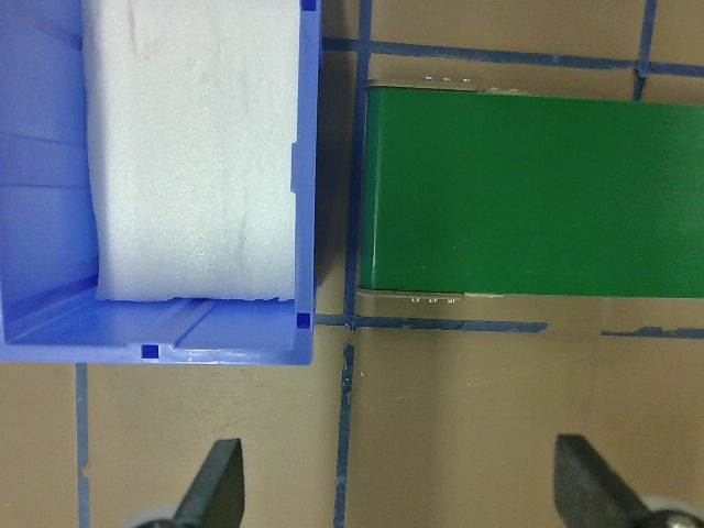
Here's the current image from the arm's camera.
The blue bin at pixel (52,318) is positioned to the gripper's left.
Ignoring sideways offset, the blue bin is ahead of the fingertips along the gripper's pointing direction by 20 centimeters.
